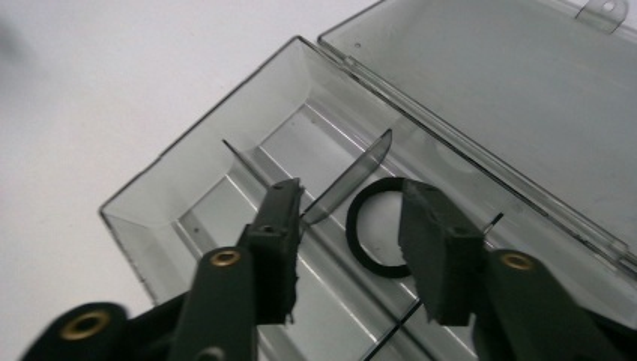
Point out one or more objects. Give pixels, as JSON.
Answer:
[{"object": "thin clear divider", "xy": [353, 176]}]

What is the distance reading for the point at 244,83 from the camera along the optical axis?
0.15 metres

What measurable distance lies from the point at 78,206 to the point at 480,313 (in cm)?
22.9

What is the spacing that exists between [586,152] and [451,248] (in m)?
0.13

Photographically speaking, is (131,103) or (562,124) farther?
(131,103)

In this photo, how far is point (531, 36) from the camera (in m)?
0.18

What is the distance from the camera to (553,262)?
0.447 feet

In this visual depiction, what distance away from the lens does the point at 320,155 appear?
17.8cm

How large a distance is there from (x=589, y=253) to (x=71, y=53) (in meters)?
0.36

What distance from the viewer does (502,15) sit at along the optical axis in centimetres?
18.4

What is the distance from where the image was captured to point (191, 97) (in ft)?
0.70

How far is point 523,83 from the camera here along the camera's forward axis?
6.60 inches

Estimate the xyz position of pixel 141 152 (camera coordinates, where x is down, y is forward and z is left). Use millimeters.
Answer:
(-18, 208, 112)

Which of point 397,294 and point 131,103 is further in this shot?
point 131,103

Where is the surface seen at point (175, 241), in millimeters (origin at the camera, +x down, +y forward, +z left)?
(34, 180, 79)

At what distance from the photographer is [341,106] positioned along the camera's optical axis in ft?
0.61

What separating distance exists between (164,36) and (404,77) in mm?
181

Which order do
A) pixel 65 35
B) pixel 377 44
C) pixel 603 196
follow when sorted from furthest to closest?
pixel 65 35 → pixel 377 44 → pixel 603 196
